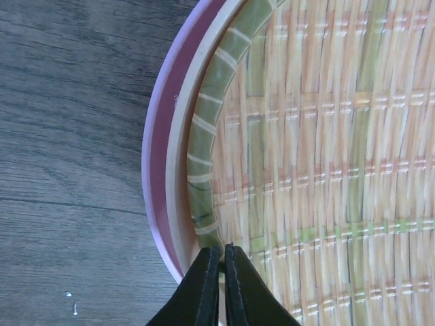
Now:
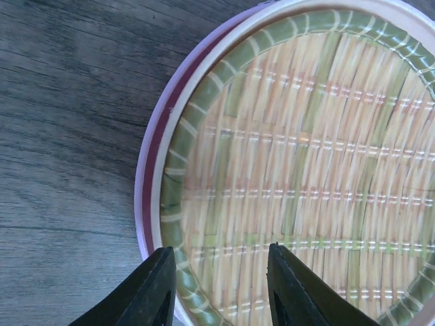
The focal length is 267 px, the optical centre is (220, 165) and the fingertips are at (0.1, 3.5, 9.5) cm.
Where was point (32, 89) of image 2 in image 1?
[49, 64]
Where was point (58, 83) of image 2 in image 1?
[73, 56]
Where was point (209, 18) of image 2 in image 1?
out of view
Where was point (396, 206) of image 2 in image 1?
out of view
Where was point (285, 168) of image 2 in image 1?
[341, 143]
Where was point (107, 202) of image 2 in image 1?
[132, 181]
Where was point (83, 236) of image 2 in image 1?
[110, 213]
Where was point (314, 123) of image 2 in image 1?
[375, 77]
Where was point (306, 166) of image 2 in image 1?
[371, 134]
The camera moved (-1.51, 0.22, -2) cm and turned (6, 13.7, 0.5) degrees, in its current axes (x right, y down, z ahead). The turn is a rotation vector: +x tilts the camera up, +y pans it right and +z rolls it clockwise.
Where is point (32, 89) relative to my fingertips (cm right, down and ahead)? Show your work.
In image 1: (49, 64)
Lens distortion: small
Without the rotation = (49, 64) rotated by (-6, -13.7, -0.5) degrees = (-51, 79)
Shift in x = -51 − 32 = -83 px
Pixels from centre = -51 − 220 = -271 px
Depth = (focal length × move right − pixels from centre × move ahead) ÷ shift = (267 × (-1.51) − (-271) × (-2)) ÷ (-83) = (-403.17 − 542) ÷ (-83) = -945.17 ÷ (-83) = 11.4 cm
Right of the camera = (x − centre x) × depth ÷ focal length = (32 − 220) × 11.4 ÷ 267 = -8.0 cm
Down from the camera = (y − centre y) × depth ÷ focal length = (89 − 165) × 11.4 ÷ 267 = -3.2 cm
From the fingertips = (right, down, depth) − fingertips = (-8.0, -3.2, 11.4) − (0.1, 3.5, 9.5) = (-8.1, -6.7, 1.9) cm
Between the fingers? no
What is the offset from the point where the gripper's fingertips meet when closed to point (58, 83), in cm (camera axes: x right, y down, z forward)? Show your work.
In image 1: (73, 56)
Lens distortion: small
Without the rotation = (73, 56) rotated by (-6, -13.7, -0.5) degrees = (-17, 73)
Shift in x = -17 − 58 = -75 px
Pixels from centre = -17 − 220 = -237 px
Depth = (focal length × move right − pixels from centre × move ahead) ÷ shift = (267 × (-1.51) − (-237) × (-2)) ÷ (-75) = (-403.17 − 474) ÷ (-75) = -877.17 ÷ (-75) = 11.7 cm
Right of the camera = (x − centre x) × depth ÷ focal length = (58 − 220) × 11.7 ÷ 267 = -7.1 cm
Down from the camera = (y − centre y) × depth ÷ focal length = (83 − 165) × 11.7 ÷ 267 = -3.6 cm
From the fingertips = (right, down, depth) − fingertips = (-7.1, -3.6, 11.7) − (0.1, 3.5, 9.5) = (-7.2, -7.1, 2.2) cm
Between the fingers? no
